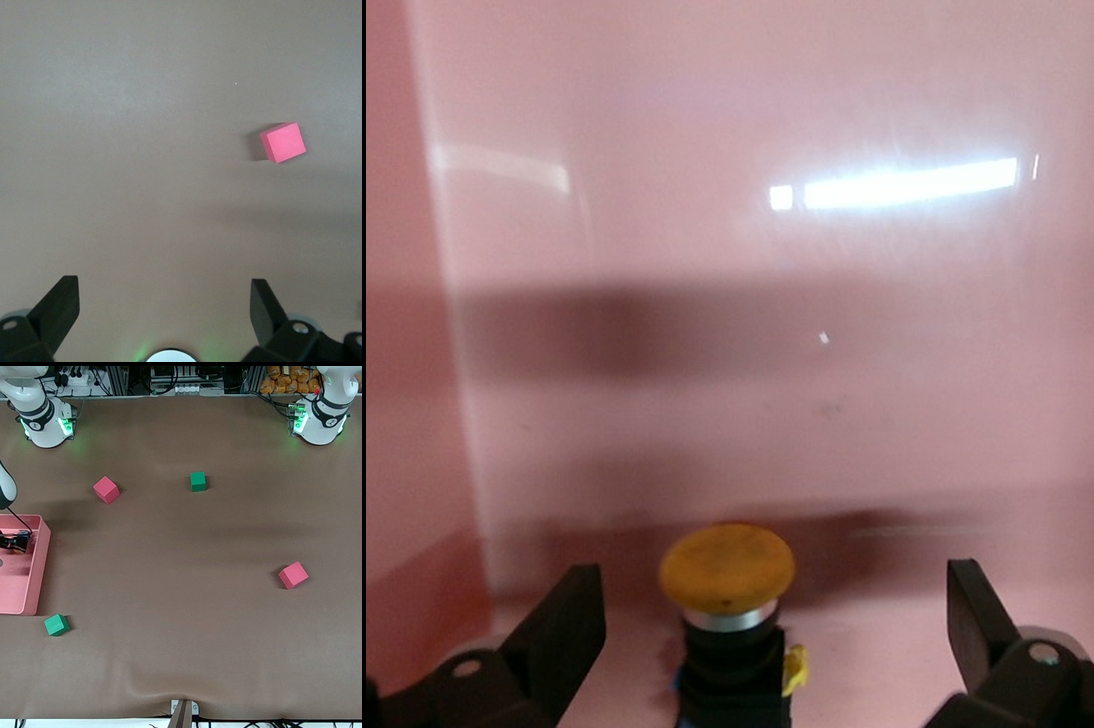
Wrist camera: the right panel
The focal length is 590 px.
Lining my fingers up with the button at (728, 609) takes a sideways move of 13 millimetres left.
